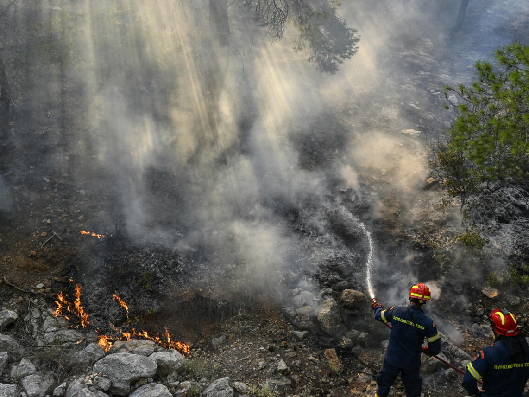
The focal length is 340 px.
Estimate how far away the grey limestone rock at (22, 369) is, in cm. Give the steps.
Opposite edges: (10, 376), (37, 367)
Physical size ≈ 32.8 cm
Size in pixels = sqrt((37 - 10)^2 + (376 - 367)^2) = 28 px
Depth = focal length * physical size / size in pixels = 340 * 32.8 / 28 = 398.3 cm
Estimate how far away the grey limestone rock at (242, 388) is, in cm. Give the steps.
Opposite edges: (234, 381), (247, 393)
Physical size ≈ 22.4 cm
Size in pixels = sqrt((247 - 234)^2 + (393 - 381)^2) = 18 px
Depth = focal length * physical size / size in pixels = 340 * 22.4 / 18 = 423.1 cm
